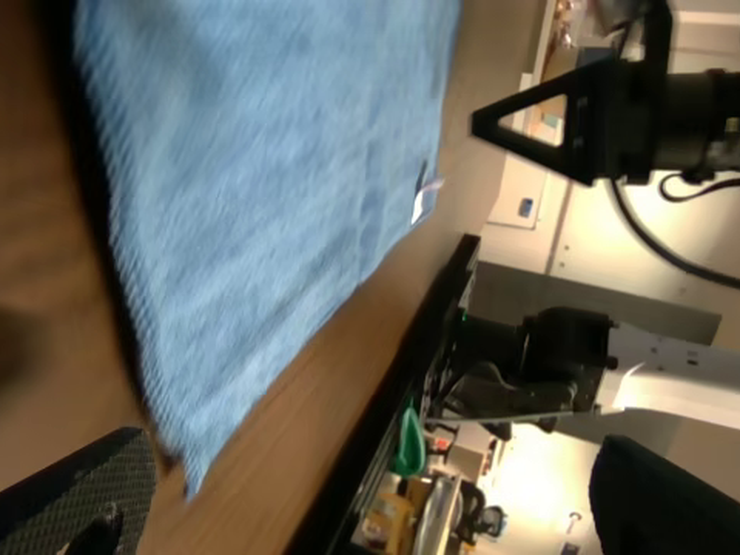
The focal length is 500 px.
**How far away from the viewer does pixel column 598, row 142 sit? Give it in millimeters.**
268 millimeters.

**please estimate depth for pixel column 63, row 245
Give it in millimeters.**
96 millimeters.

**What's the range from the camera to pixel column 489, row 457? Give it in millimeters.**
3683 millimeters.

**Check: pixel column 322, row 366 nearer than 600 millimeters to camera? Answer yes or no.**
Yes.

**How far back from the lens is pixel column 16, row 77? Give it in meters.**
0.081 meters.

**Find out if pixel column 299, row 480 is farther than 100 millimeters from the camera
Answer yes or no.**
Yes.

